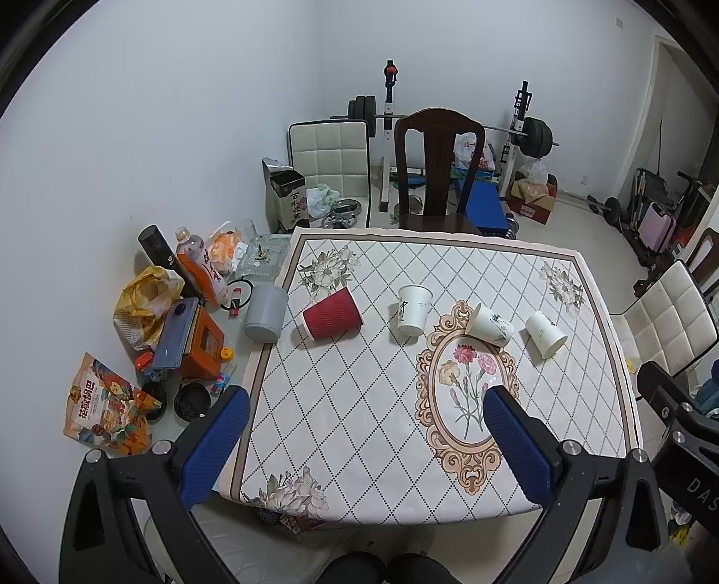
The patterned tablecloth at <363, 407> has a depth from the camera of 18.9 in.
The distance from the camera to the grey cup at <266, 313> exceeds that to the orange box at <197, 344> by 3.1 in.
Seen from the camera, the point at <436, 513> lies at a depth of 13.6 in.
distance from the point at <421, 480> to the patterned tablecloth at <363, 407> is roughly 6.7 in
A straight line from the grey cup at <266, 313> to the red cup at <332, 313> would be 5.2 in long.
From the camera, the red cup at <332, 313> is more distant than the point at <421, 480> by 5.6 in.
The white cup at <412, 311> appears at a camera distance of 21.2 in.
